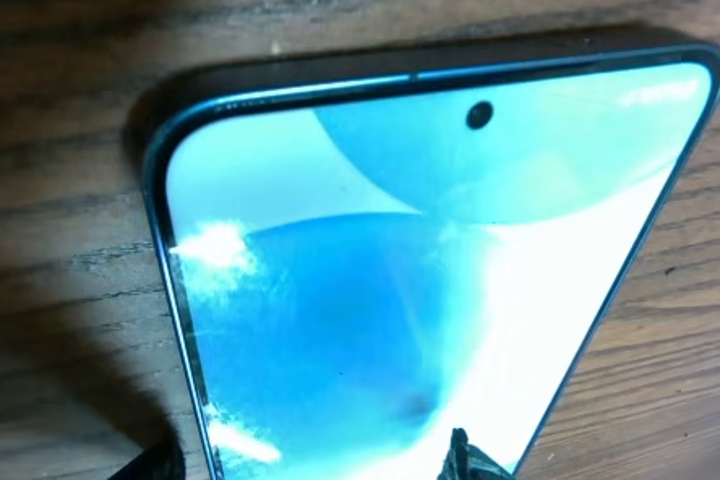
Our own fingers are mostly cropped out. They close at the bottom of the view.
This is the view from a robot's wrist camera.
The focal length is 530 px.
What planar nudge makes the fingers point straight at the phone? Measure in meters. Correction is 0.012 metres right and 0.053 metres up.
